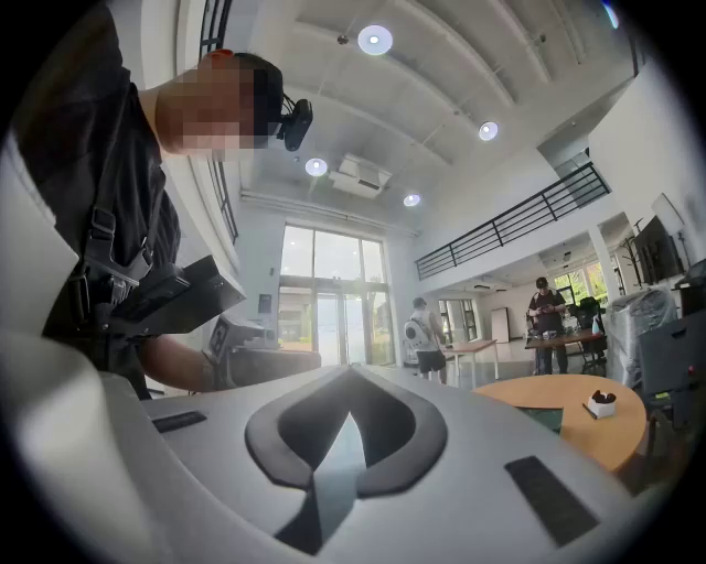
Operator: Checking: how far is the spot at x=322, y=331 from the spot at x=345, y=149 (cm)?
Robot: 616.7 cm
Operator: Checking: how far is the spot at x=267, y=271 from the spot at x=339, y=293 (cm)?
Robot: 256.3 cm
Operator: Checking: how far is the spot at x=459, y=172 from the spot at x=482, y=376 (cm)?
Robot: 716.3 cm
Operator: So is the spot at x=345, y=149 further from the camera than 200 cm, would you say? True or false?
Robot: True
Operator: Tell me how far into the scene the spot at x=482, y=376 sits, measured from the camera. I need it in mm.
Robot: 3379 mm
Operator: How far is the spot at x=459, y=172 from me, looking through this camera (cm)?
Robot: 529.5 cm
